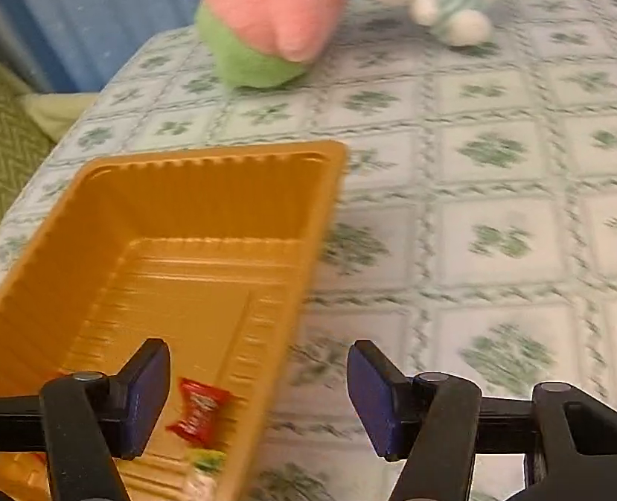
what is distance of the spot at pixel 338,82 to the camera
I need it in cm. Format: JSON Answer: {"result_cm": 53.2}
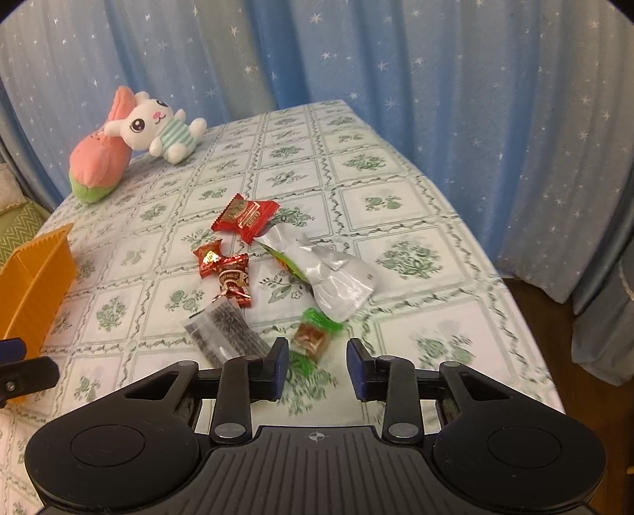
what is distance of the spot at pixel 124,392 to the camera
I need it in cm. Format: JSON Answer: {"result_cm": 6.4}
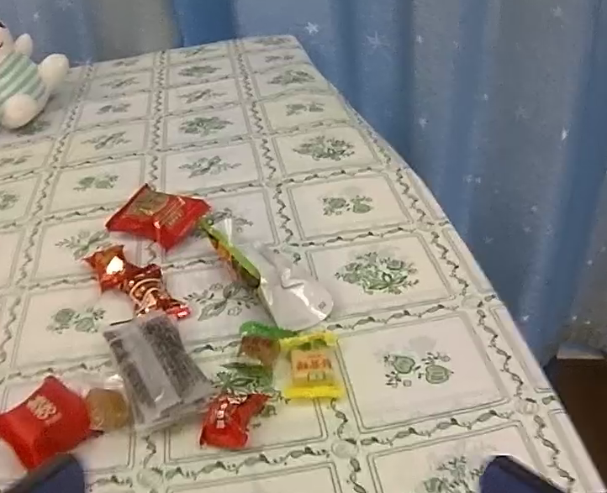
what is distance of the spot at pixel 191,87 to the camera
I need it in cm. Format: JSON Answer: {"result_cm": 71.2}
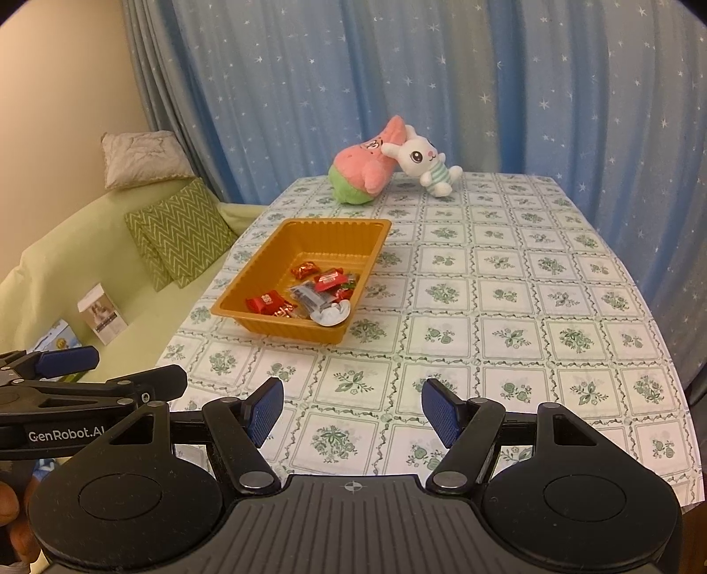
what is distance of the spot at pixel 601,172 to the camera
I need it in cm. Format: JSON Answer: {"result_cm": 73.9}
